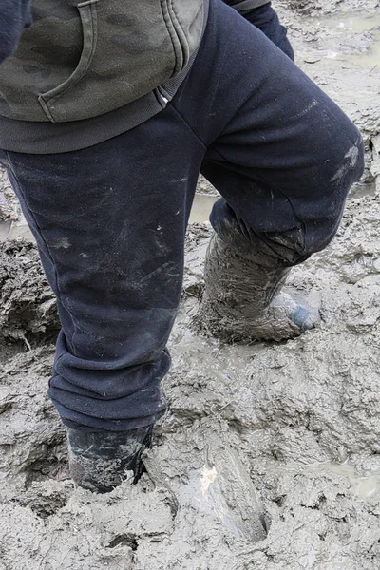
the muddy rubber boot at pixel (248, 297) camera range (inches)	82
